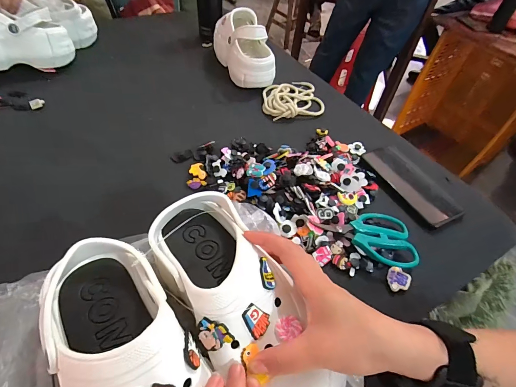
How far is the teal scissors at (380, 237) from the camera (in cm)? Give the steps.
Edges: (351, 238), (419, 258)
Actual span parallel to the image plane ≈ 9.4 cm
Span in pixels = √((419 − 351)² + (258 − 238)²) = 71 px
Focal length ≈ 290 px
Depth = focal length × actual span / span in pixels = 290 × 9.4 / 71 = 38.4 cm
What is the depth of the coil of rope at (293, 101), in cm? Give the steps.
Edges: (261, 109), (323, 103)
Actual span parallel to the image plane ≈ 13.0 cm
Span in pixels = √((323 − 261)² + (109 − 103)²) = 62 px
Depth = focal length × actual span / span in pixels = 290 × 13.0 / 62 = 60.8 cm
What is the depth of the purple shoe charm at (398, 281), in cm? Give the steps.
Edges: (396, 266), (396, 292)
Actual span parallel to the image plane ≈ 3.2 cm
Span in pixels = 292 − 266 = 26 px
Depth = focal length × actual span / span in pixels = 290 × 3.2 / 26 = 35.7 cm
